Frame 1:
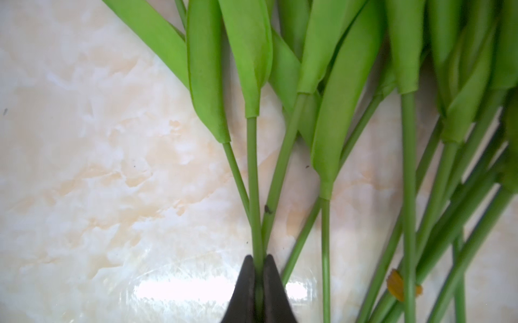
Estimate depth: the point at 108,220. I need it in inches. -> 4.9
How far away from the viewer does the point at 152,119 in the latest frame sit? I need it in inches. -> 4.7
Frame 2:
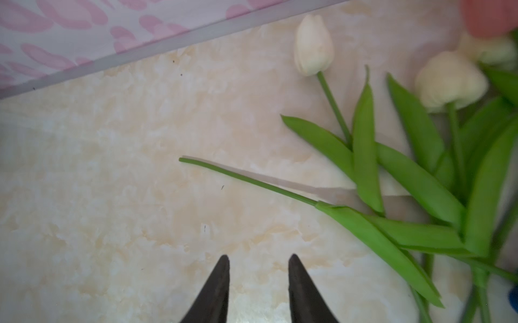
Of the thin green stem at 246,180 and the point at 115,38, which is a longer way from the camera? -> point at 115,38
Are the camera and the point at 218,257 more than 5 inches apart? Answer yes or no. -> yes
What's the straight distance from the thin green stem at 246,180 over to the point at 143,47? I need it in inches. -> 9.9
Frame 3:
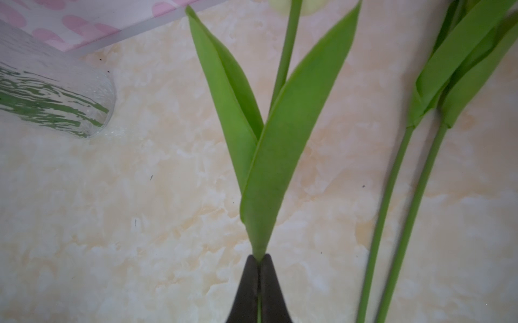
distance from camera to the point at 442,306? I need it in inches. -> 5.1
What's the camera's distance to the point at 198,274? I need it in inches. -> 6.8
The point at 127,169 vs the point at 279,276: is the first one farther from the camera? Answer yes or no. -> yes
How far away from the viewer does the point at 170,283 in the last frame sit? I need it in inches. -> 7.0
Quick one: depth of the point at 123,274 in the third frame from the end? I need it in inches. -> 5.0
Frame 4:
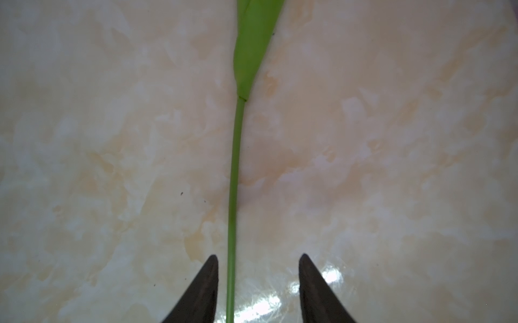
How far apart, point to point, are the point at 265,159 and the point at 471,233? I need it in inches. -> 5.6
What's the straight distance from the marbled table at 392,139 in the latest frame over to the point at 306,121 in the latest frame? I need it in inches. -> 2.2
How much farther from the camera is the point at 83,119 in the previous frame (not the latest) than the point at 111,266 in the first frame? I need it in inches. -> 2.8
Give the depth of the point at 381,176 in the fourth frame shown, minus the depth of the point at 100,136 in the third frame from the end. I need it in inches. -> -5.8
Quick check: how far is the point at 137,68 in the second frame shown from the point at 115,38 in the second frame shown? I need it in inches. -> 2.6
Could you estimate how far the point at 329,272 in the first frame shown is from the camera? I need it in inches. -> 4.5
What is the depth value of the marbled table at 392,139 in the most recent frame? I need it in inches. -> 4.6
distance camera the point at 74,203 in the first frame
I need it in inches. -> 4.9
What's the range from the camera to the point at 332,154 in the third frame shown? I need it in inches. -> 6.2
